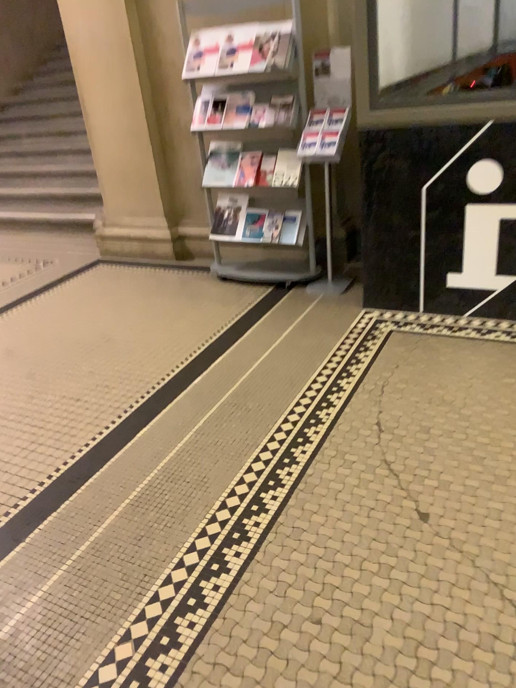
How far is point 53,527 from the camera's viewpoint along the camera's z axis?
185 cm

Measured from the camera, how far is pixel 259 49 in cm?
300

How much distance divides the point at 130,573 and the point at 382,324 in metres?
1.74

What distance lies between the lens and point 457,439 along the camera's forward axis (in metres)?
2.03

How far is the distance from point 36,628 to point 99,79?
11.5ft

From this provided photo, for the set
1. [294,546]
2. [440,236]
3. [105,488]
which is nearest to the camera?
[294,546]

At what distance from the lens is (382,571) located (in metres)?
1.57

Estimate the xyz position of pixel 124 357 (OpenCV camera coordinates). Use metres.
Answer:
(-0.66, 0.06, 2.89)

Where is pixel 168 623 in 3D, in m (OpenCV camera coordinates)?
(-0.23, 0.72, 1.50)

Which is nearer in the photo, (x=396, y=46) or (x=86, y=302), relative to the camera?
(x=396, y=46)

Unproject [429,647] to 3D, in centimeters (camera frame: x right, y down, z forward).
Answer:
(40, 71, 137)

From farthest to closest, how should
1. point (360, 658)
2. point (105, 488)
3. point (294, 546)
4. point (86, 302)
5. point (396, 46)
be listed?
1. point (86, 302)
2. point (396, 46)
3. point (105, 488)
4. point (294, 546)
5. point (360, 658)

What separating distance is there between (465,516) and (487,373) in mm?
849

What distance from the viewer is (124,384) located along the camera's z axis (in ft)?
8.66

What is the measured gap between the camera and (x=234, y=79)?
322 cm

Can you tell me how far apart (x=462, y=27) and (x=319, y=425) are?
3.55 m

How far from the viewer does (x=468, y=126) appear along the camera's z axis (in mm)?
2511

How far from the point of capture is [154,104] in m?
3.89

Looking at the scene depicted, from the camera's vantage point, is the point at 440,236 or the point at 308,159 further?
the point at 308,159

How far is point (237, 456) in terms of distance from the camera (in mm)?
2098

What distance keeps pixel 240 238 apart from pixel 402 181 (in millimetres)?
1142

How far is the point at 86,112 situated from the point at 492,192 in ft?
9.45

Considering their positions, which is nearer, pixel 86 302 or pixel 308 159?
pixel 308 159
